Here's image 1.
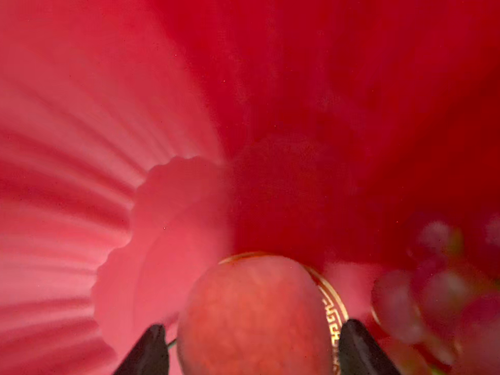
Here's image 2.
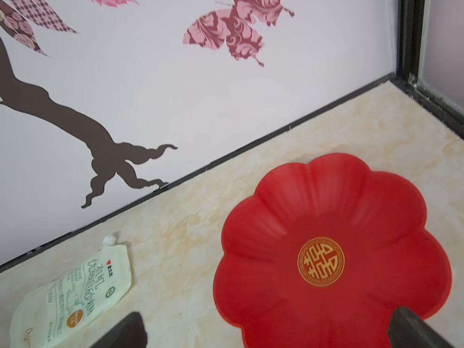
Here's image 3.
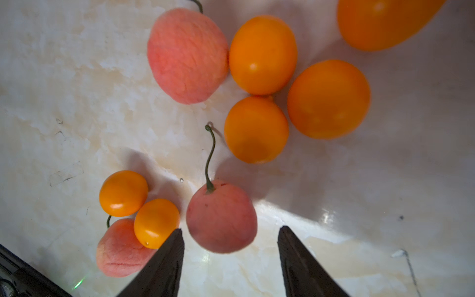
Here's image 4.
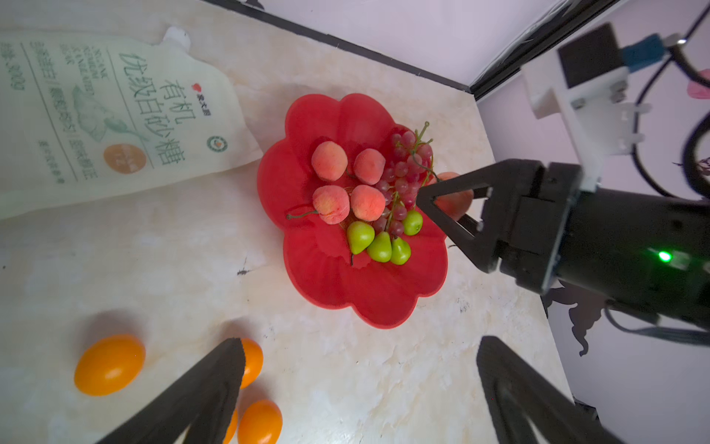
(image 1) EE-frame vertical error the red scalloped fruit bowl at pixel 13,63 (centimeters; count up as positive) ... 6.5
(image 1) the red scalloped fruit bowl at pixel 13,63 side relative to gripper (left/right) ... left
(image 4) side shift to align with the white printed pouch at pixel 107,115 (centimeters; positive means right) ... -20.3
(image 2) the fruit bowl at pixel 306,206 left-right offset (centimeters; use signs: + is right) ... 6.0
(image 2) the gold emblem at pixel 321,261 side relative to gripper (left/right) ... right
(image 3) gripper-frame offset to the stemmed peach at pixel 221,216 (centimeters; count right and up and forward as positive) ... [-0.4, 1.9, -0.3]
